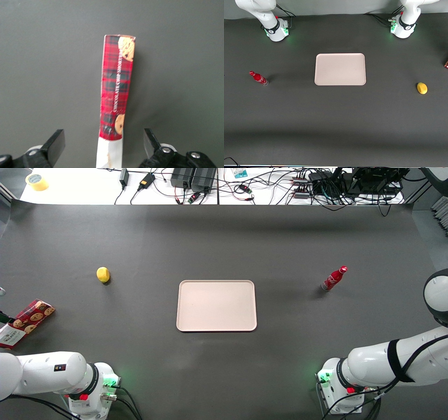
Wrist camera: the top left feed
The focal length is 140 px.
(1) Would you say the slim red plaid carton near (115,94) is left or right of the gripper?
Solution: right
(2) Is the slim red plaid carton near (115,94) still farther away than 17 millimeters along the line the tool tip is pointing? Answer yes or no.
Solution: yes
